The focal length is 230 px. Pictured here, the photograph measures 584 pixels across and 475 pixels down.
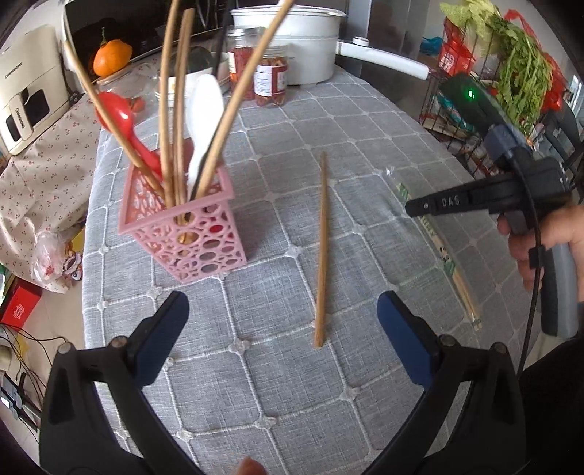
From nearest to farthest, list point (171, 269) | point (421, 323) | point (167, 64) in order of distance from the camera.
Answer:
point (421, 323) < point (167, 64) < point (171, 269)

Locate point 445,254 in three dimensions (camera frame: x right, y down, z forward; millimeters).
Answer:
(180, 27, 199)

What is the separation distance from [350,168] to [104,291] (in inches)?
13.02

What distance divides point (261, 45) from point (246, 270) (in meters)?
0.177

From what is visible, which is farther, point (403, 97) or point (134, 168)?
point (403, 97)

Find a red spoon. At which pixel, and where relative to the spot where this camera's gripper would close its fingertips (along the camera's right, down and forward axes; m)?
(117, 117), offset (-0.124, -0.120, -0.011)

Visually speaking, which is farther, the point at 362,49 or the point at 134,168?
the point at 362,49

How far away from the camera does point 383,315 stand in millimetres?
98

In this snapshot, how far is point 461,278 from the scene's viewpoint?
0.585 ft

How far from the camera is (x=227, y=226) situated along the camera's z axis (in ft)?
0.487

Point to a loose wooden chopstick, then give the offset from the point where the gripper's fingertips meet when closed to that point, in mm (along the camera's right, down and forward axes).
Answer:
(322, 249), offset (38, -17, 76)

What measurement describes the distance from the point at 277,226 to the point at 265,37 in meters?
0.171

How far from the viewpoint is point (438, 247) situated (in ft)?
0.679

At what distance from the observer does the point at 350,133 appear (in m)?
0.314

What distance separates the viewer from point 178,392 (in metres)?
0.138

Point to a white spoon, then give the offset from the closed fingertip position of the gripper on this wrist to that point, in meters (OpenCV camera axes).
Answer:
(204, 110), offset (-0.050, -0.113, -0.005)

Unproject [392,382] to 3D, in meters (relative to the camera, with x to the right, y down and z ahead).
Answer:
(0.094, 0.130, 0.141)

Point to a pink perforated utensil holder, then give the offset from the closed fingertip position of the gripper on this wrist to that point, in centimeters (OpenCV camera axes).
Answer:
(183, 227), offset (-6.2, -3.7, 0.2)

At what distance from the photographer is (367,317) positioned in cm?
17.6

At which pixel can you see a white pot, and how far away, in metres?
(292,48), 0.306 metres

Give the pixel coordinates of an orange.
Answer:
(111, 62)

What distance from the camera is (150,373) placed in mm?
62

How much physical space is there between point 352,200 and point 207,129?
173 mm
